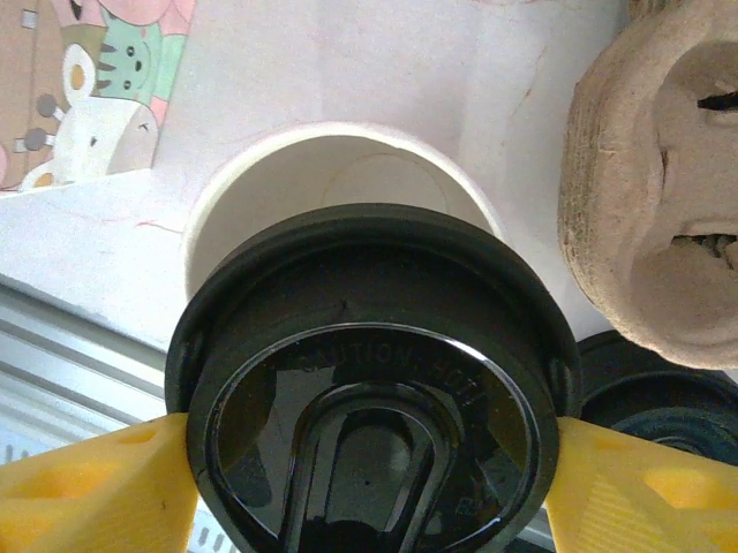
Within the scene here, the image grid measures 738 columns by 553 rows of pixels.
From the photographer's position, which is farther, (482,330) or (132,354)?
(132,354)

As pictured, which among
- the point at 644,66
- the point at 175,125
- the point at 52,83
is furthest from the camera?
the point at 175,125

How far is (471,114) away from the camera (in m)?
0.198

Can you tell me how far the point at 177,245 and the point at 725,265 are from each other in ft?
0.782

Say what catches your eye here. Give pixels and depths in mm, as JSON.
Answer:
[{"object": "round black lid", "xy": [369, 403], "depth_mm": 82}, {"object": "brown pulp carrier", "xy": [657, 186], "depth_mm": 123}]

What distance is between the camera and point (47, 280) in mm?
255

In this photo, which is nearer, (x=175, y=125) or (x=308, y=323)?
(x=308, y=323)

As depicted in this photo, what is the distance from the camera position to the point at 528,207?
207 mm

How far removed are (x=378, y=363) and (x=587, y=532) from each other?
0.143ft

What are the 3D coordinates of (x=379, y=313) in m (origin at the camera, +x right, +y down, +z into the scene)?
(0.002, 0.006, 0.075)

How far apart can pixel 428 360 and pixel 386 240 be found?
2.4cm

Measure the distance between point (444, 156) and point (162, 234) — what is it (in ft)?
0.491

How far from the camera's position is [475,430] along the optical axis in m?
0.086

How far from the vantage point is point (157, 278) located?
0.245 m

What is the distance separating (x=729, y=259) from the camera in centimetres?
15.6

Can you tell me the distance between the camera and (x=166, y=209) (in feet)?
0.760

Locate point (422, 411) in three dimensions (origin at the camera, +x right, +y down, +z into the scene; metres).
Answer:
(0.010, 0.025, 0.083)

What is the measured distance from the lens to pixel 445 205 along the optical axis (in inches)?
8.28
